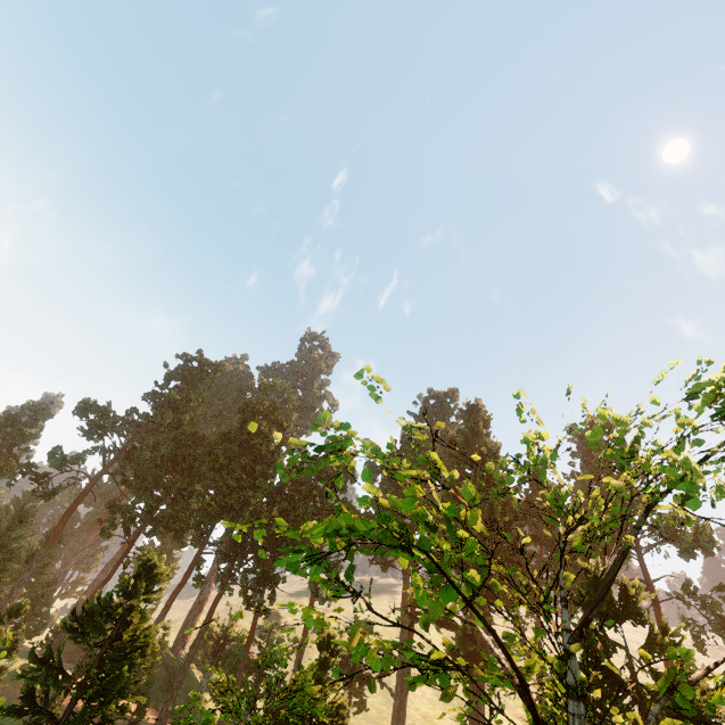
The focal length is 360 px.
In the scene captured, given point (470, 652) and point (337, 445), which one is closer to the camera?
point (337, 445)

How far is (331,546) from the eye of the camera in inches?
221

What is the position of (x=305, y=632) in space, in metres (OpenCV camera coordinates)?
(-5.50, 26.18, 34.92)

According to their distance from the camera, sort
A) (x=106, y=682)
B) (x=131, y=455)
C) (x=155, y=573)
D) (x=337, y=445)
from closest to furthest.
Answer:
(x=337, y=445), (x=106, y=682), (x=155, y=573), (x=131, y=455)

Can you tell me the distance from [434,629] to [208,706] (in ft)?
128

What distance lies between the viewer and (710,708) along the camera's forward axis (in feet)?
21.2

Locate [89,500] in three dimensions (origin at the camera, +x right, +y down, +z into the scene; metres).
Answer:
(-53.33, 27.24, 70.94)

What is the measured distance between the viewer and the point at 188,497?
35896 mm

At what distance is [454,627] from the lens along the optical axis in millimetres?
30370

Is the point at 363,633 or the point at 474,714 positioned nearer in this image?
the point at 474,714

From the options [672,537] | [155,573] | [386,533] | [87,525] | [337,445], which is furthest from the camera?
[87,525]

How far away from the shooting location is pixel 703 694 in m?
11.8

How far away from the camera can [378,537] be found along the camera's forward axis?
232 inches

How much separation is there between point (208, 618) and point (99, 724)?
24.3 m

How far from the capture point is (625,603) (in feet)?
49.5

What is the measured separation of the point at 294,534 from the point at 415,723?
157 feet

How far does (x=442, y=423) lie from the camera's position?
21.7 feet

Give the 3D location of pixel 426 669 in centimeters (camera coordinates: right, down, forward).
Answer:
(103, 501, 587)

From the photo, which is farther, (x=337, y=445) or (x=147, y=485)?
(x=147, y=485)

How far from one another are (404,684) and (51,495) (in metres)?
38.3

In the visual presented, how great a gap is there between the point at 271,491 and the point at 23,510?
87.5ft

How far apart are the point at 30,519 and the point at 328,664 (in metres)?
39.9

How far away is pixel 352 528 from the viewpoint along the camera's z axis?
512cm
